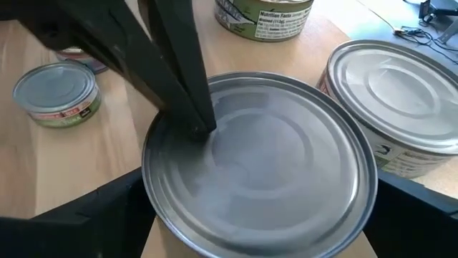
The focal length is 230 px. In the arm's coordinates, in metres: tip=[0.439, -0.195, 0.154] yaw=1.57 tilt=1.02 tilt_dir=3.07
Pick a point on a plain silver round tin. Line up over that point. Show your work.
Plain silver round tin: pixel (257, 161)
Where the gripper would land: (255, 169)
Gap right in the image ~ -0.004 m
Gap up in the image ~ -0.006 m (measured parallel to the ground, though from here the point appears above the landing spot)
Image right, in the arm's axes = (cos(yaw), sin(yaw)) = (cos(1.57), sin(1.57)) = (0.001, 1.000)
Image up, in the arm's axes = (-sin(yaw), cos(yaw)) = (-1.000, 0.001)
Move = gap right * image right + gap up * image up = -0.004 * (0.001, 1.000) + (-0.006) * (-1.000, 0.001) = (0.006, -0.004) m
New position = tip + move = (0.439, -0.195) + (0.006, -0.004) = (0.445, -0.199) m
Distance to move = sqrt(0.006**2 + (-0.004)**2) = 0.007 m
Lined up already (within 0.02 m)? 0.007 < 0.02, so yes
